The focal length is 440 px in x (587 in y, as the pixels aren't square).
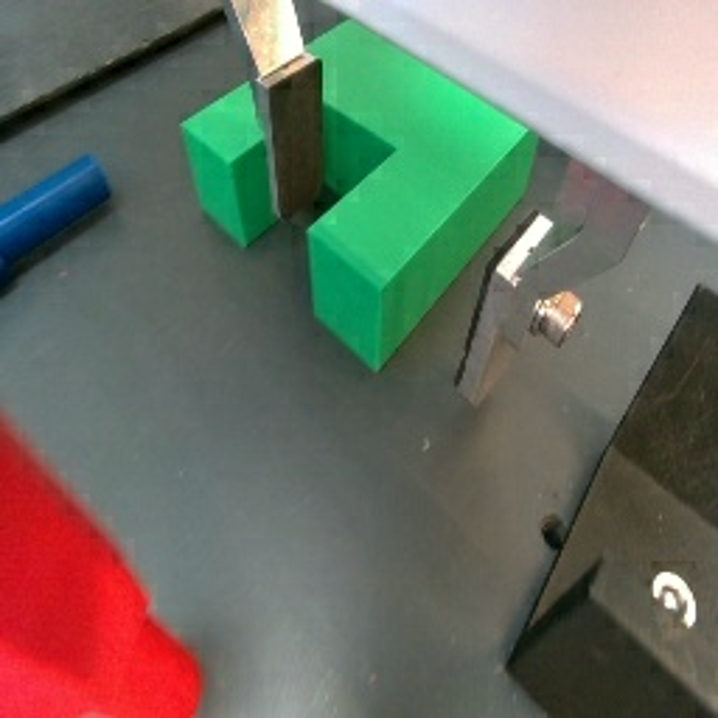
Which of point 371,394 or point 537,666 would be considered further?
point 371,394

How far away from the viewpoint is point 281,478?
130 millimetres

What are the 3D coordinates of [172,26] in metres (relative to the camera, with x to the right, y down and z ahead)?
(-0.103, -0.146, 0.252)

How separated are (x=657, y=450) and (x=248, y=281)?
139mm

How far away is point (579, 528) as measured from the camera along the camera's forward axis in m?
0.116

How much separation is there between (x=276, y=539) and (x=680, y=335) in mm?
117

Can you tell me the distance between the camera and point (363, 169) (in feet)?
0.574

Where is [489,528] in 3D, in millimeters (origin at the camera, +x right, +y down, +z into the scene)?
(39, 35, 123)

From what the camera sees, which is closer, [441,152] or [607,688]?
[607,688]

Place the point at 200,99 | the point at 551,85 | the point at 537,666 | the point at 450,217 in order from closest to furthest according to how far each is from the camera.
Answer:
the point at 551,85
the point at 537,666
the point at 450,217
the point at 200,99

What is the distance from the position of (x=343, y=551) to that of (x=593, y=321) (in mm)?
110

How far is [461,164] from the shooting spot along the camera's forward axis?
0.152 meters

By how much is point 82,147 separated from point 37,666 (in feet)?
0.705

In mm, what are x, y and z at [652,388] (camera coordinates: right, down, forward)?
(84, 5, 121)

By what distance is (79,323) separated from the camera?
0.159m

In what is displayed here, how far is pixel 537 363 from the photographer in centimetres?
15.0

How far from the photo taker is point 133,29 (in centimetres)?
24.0

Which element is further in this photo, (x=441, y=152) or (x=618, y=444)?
(x=441, y=152)

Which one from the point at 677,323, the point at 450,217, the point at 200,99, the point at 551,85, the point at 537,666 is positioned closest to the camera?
the point at 551,85

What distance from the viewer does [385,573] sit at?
117 mm

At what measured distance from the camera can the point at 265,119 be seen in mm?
146

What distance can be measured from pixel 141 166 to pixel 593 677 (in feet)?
0.717
